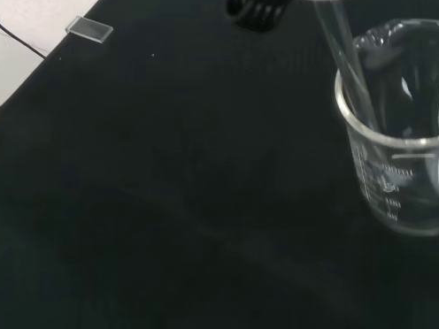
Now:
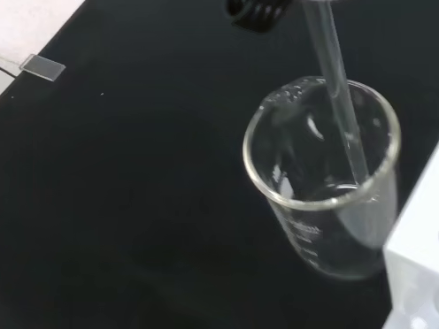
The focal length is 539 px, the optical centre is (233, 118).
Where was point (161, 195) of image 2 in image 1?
[220, 153]
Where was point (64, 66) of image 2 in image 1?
[112, 28]
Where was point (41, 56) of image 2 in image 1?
[87, 18]
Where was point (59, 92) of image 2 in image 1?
[108, 53]
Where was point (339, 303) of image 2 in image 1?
[414, 258]
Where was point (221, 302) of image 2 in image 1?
[289, 257]
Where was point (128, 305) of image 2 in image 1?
[192, 258]
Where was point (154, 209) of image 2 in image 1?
[213, 166]
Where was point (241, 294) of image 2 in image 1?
[309, 249]
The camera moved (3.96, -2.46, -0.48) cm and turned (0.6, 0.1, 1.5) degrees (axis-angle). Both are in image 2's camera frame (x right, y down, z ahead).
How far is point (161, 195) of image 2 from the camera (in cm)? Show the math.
In image 1: (220, 153)
Lens distortion: small
Corrected for the turn = (220, 153) rotated by (-0.6, -0.1, -1.5) degrees = (220, 159)
Parallax in x = 220 − 161 = 59 px
Pixels from centre = 220 − 233 = -13 px
Depth = (focal length × move right − pixels from centre × move ahead) ÷ parallax = (539 × 3.96 − (-13) × (-0.48)) ÷ 59 = (2134.44 − 6.24) ÷ 59 = 2128.2 ÷ 59 = 36.1 cm
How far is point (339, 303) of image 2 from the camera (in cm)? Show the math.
In image 1: (414, 258)
Lens distortion: small
Corrected for the turn = (414, 258) rotated by (-0.6, -0.1, -1.5) degrees = (417, 259)
Parallax in x = 417 − 339 = 78 px
Pixels from centre = 417 − 233 = 184 px
Depth = (focal length × move right − pixels from centre × move ahead) ÷ parallax = (539 × 3.96 − 184 × (-0.48)) ÷ 78 = (2134.44 − (-88.32)) ÷ 78 = 2222.76 ÷ 78 = 28.5 cm
